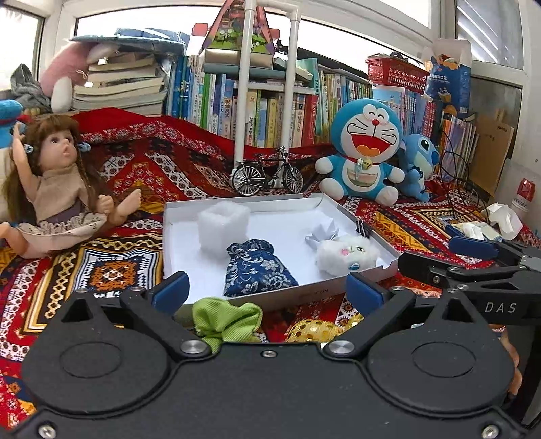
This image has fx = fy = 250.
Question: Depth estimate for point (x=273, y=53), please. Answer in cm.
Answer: 54.2 centimetres

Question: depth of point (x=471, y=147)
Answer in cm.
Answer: 72.8 centimetres

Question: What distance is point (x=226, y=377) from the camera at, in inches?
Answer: 1.9 inches

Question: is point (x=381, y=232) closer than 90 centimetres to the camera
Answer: yes

